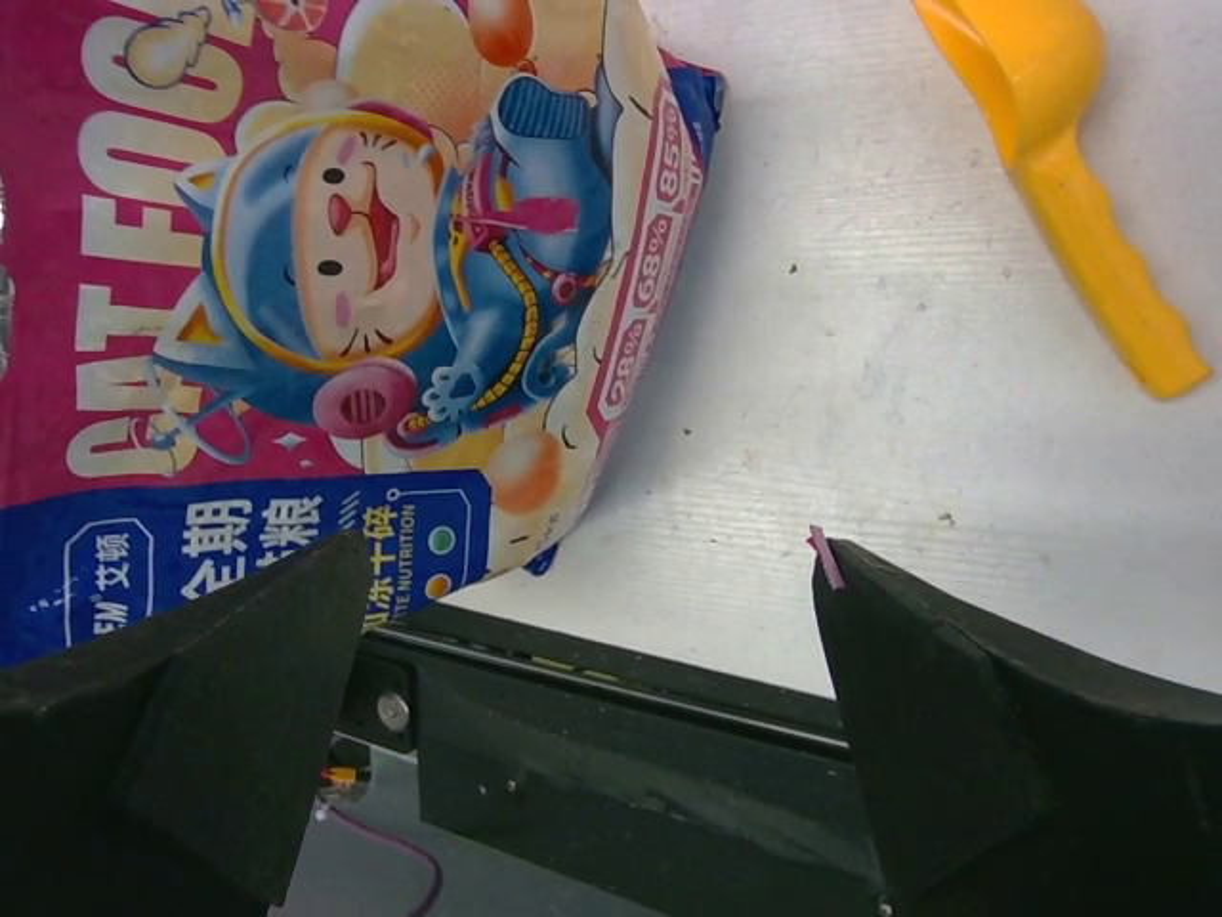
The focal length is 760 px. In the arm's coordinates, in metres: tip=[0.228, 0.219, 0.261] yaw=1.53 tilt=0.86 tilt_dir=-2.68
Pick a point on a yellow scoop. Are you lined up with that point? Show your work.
Yellow scoop: pixel (1028, 56)
Where the gripper would land if lowered vertically: (853, 428)
Gap right in the image ≈ 0.067 m
Gap up in the image ≈ 0.147 m
Image right, in the arm's axes = (cos(yaw), sin(yaw)) = (cos(1.53), sin(1.53)) = (0.041, 0.999)
Image up, in the arm's axes = (-sin(yaw), cos(yaw)) = (-0.999, 0.041)
Move = gap right × image right + gap up × image up = 0.067 × (0.041, 0.999) + 0.147 × (-0.999, 0.041) = (-0.144, 0.073) m
Target = tip + move = (0.228, 0.219) + (-0.144, 0.073) = (0.084, 0.292) m
Distance to move = √((-0.144)² + 0.073²) = 0.161 m
Lined up (within 0.02 m)? 0.161 ≥ 0.02, so no
